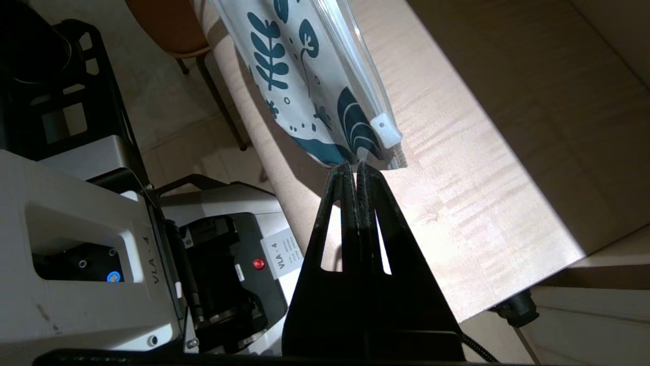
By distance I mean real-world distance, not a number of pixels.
The straight-line distance between the point at (x=289, y=182) and the point at (x=348, y=129) is 16.7 centimeters.
The point at (x=372, y=79) has a depth from the camera of 11.9 centimeters.
The z-distance from the camera to the point at (x=625, y=339) is 50.3 centimeters.
